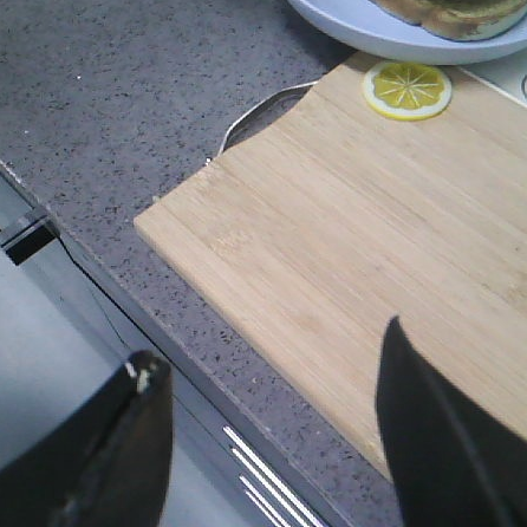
**Question:** Where does the blue plate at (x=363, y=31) sit relative to the end effector, in its frame, along all three axes?
**Answer:** 2.5 inches right; 2.3 inches up; 11.9 inches forward

**Question:** The bread at (x=481, y=18) closer than 30 inches to the fingertips?
**Answer:** Yes

